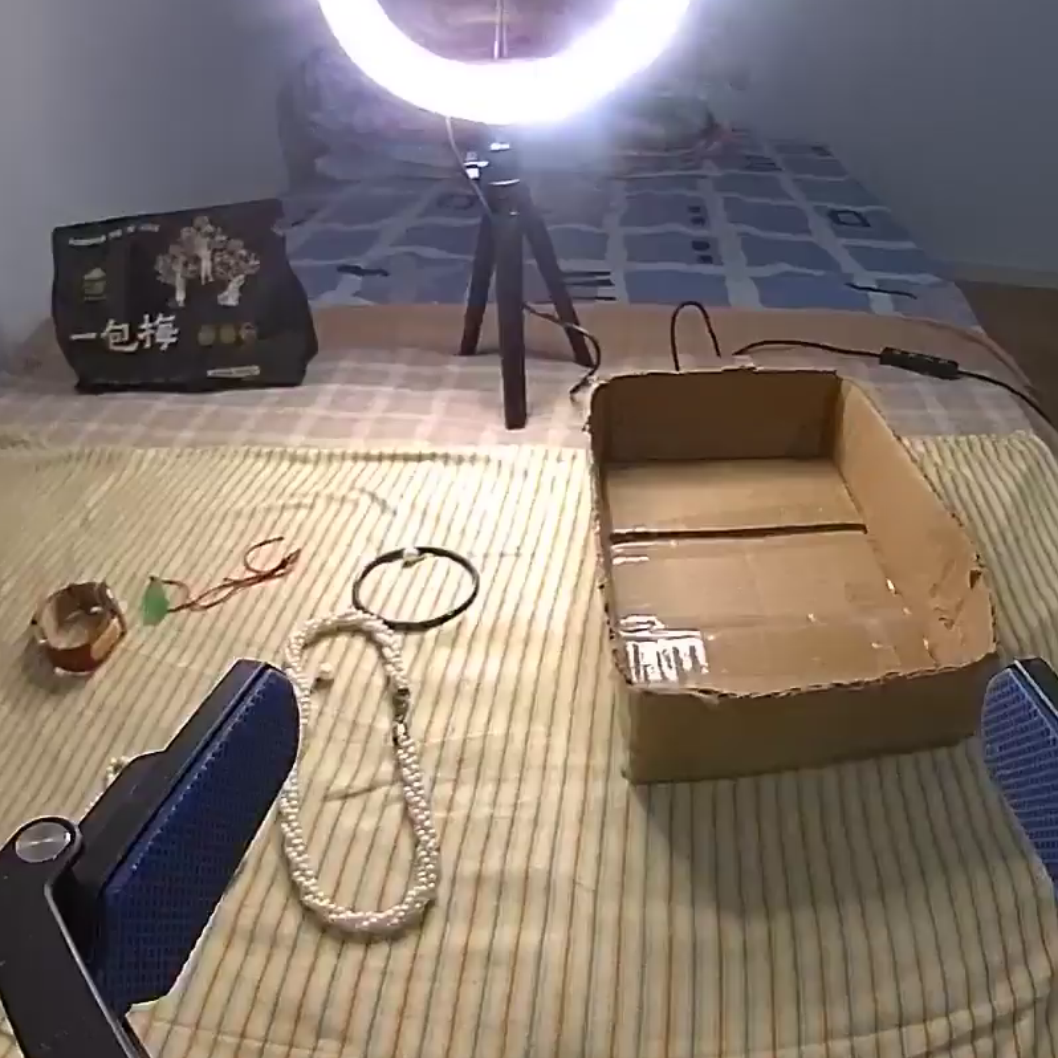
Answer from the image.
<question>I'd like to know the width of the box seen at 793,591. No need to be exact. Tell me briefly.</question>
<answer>Close to 19 centimeters.</answer>
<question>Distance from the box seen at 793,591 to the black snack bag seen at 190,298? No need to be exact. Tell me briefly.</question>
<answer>Close to 52 centimeters.</answer>
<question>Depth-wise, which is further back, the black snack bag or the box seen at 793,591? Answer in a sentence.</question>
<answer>The black snack bag is more distant.</answer>
